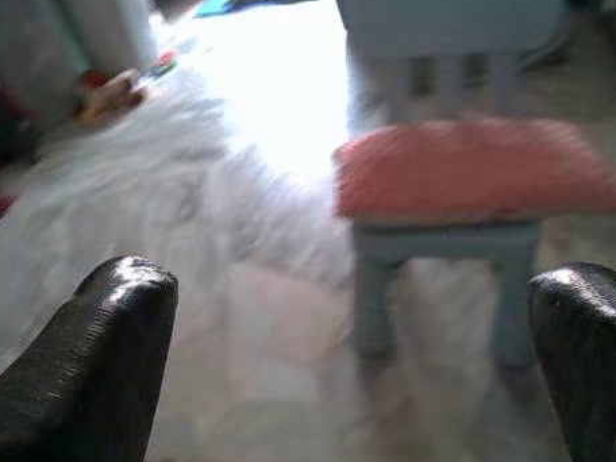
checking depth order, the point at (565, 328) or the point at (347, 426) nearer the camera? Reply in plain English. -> The point at (565, 328) is closest.
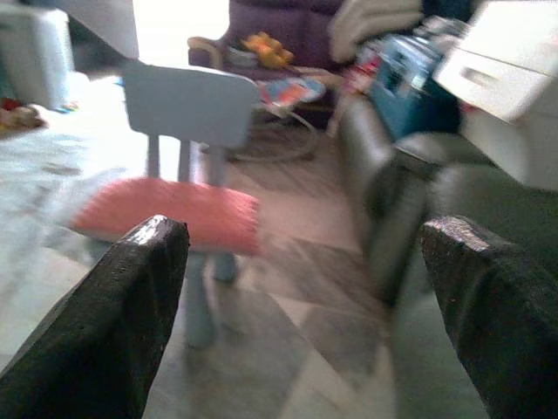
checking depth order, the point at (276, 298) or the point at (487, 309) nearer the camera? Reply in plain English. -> The point at (487, 309) is closest.
